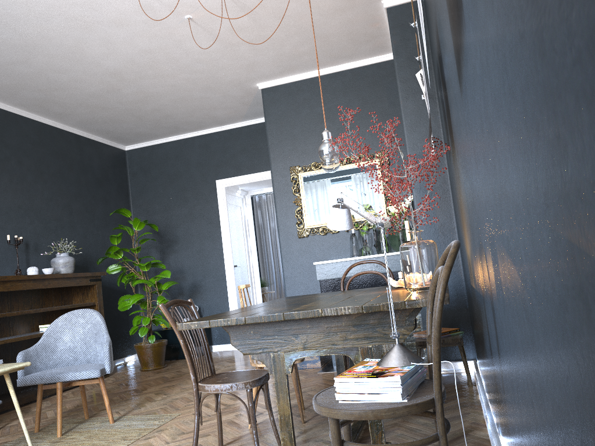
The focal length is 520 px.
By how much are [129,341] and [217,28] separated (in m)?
4.37

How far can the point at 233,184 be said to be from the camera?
6.92 meters

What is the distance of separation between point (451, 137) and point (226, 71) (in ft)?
10.2

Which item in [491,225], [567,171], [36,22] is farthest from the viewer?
[36,22]

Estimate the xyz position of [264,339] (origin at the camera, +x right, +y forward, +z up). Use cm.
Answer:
(-15, 226, -47)

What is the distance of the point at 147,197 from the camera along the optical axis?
287 inches

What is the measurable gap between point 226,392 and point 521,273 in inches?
71.9

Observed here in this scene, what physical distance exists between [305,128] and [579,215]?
16.9 feet

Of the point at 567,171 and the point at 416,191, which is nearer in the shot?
the point at 567,171

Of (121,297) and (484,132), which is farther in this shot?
(121,297)

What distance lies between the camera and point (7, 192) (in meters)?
5.27

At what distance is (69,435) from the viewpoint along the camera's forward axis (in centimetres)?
340

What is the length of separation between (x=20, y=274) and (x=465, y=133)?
15.6 ft

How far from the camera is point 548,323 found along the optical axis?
2.33 feet

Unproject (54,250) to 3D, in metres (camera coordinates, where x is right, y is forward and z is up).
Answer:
(-2.60, 5.50, -0.21)

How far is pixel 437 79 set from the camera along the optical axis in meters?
3.59

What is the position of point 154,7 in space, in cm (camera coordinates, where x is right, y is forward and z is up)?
(-108, 389, 169)

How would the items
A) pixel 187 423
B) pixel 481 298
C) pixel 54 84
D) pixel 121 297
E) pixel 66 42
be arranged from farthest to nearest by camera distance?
1. pixel 121 297
2. pixel 54 84
3. pixel 66 42
4. pixel 187 423
5. pixel 481 298

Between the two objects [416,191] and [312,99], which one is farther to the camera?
[312,99]

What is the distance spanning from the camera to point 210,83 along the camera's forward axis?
216 inches

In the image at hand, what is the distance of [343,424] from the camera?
180 cm

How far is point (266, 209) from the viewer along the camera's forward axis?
459 inches

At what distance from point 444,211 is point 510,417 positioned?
259 centimetres
